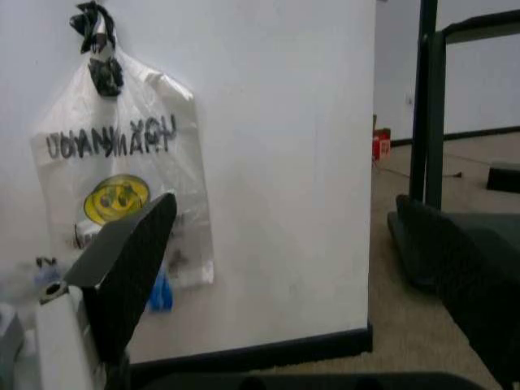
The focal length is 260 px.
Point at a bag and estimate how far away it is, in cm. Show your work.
Pixel: (114, 145)
Edges: (34, 158), (197, 136)
Size in pixels = √((197 - 34)² + (158 - 136)²) = 164 px
Physical size ≈ 30.9 cm
Depth = focal length × physical size / size in pixels = 260 × 30.9 / 164 = 49.0 cm
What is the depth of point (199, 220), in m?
0.543
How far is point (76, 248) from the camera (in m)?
0.499
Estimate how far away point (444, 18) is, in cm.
232.3
